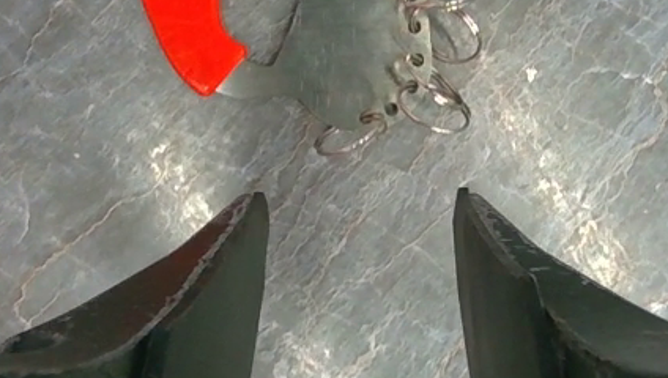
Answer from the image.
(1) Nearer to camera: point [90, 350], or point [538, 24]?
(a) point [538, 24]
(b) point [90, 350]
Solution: b
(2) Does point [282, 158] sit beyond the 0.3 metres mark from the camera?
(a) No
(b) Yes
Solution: a
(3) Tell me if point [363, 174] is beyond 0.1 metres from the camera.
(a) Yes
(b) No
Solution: a
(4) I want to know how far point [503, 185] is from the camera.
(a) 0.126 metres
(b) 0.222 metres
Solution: b
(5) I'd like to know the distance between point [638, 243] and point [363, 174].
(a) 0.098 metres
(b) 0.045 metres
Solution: a
